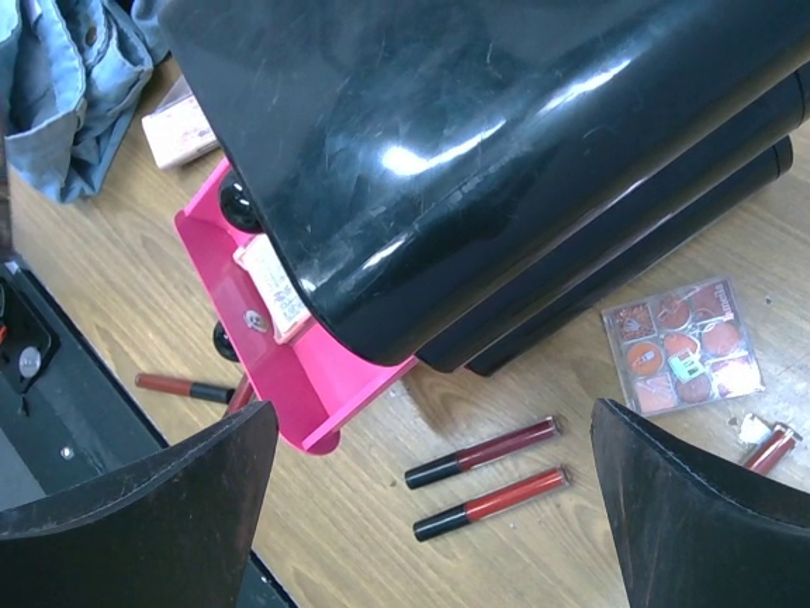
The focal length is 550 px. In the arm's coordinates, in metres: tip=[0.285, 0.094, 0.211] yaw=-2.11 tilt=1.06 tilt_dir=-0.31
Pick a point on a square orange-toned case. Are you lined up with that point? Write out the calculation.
Square orange-toned case: at (682, 345)
Going straight down, the gripper lands at: (567, 417)
Offset right in the picture ≈ 0.067 m
Offset up in the picture ≈ 0.039 m
Picture right, in the arm's axes = (cos(yaw), sin(yaw)) = (cos(-2.11), sin(-2.11)) = (-0.513, -0.858)
Picture up, in the arm's axes = (-sin(yaw), cos(yaw)) = (0.858, -0.513)
Move = offset right · picture right + offset up · picture up = 0.067 · (-0.513, -0.858) + 0.039 · (0.858, -0.513) = (-0.001, -0.077) m
Target = tip + move = (0.285, 0.094) + (-0.001, -0.077) = (0.284, 0.017) m
Length of the move = √((-0.001)² + (-0.077)²) = 0.077 m
Lined up (within 0.02 m)? 0.077 ≥ 0.02, so no
